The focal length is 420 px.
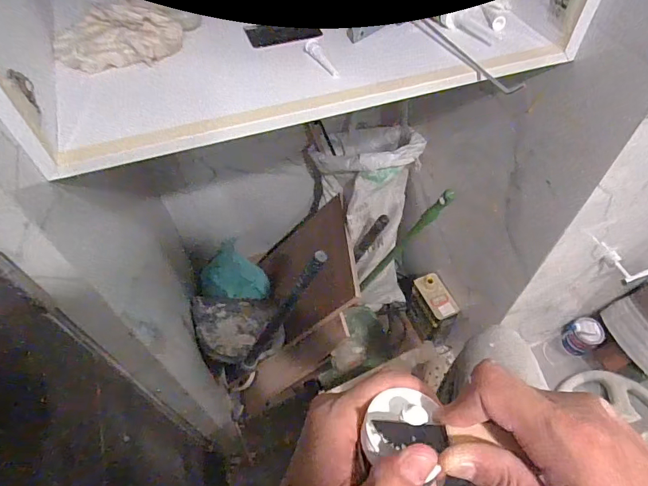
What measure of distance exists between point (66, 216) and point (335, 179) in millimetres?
957

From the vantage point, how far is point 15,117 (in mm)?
472

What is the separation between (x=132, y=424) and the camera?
0.739m

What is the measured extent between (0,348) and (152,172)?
3.203 feet

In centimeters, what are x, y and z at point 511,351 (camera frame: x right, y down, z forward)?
(29.5, 17.1, 64.2)

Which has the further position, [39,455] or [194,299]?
[194,299]

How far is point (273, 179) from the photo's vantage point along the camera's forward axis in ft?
5.280

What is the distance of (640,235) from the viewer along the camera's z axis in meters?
1.051

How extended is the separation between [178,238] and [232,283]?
257mm

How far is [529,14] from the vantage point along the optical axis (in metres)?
0.678

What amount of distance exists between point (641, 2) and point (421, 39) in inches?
12.03

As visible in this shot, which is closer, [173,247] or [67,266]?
[67,266]

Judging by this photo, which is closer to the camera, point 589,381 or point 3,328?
point 3,328

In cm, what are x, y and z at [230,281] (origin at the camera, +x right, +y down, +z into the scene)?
(-31.9, 13.3, 149.4)

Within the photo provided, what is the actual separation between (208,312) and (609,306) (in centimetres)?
140.7

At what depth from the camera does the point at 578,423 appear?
6.83 inches

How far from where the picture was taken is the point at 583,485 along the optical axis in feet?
0.531

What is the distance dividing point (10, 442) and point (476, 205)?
1176 mm

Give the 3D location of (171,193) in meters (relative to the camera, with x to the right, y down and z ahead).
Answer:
(-0.501, -0.164, 1.451)

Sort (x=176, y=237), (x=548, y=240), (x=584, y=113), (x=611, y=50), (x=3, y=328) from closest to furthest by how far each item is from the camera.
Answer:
(x=3, y=328) < (x=611, y=50) < (x=584, y=113) < (x=548, y=240) < (x=176, y=237)

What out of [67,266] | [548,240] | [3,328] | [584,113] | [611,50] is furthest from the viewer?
[548,240]

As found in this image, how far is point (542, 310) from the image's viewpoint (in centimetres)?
124.8

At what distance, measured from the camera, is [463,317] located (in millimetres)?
1379
